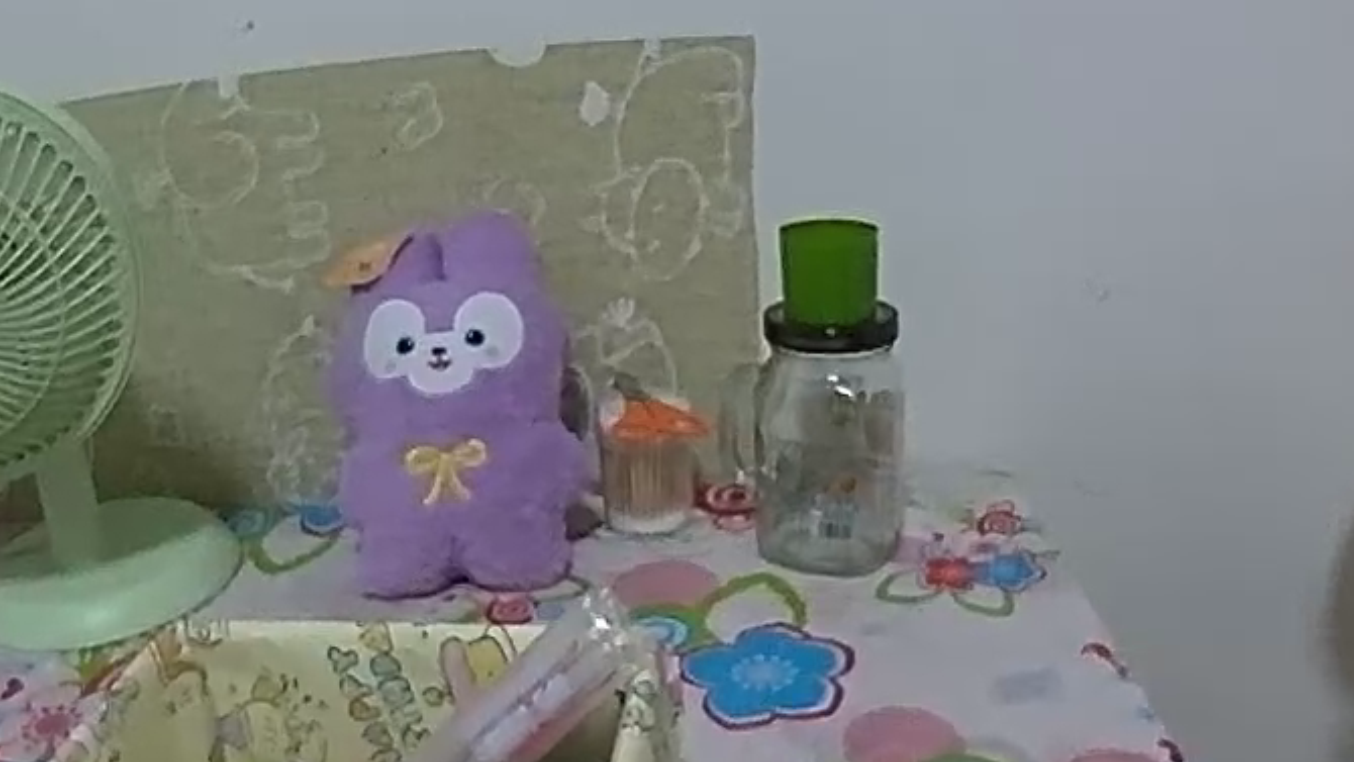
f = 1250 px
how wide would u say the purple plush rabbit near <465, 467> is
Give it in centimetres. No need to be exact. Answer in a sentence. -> Edge to edge, the purple plush rabbit near <465, 467> spans 13 cm.
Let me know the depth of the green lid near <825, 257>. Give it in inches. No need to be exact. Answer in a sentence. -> The green lid near <825, 257> has a depth from the camera of 24 in.
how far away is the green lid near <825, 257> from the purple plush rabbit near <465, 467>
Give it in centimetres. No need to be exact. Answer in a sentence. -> As the crow flies, the purple plush rabbit near <465, 467> to the green lid near <825, 257> is 22 cm.
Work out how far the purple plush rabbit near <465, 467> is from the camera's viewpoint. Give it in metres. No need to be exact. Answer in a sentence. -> The distance between the lens and the purple plush rabbit near <465, 467> is 0.66 m.
